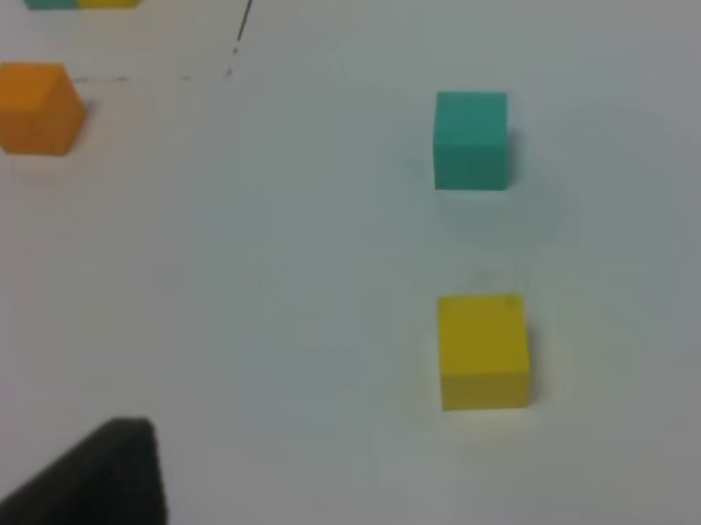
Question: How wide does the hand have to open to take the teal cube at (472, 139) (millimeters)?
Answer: Looks like 41mm.

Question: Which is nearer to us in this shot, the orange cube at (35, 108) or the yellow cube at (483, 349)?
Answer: Going with the yellow cube.

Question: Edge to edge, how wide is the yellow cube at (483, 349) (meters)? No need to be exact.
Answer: Just about 0.04m.

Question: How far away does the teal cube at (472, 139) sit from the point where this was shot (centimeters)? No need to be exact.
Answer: Somewhere near 43cm.

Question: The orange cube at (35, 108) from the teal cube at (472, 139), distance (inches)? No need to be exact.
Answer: roughly 10in

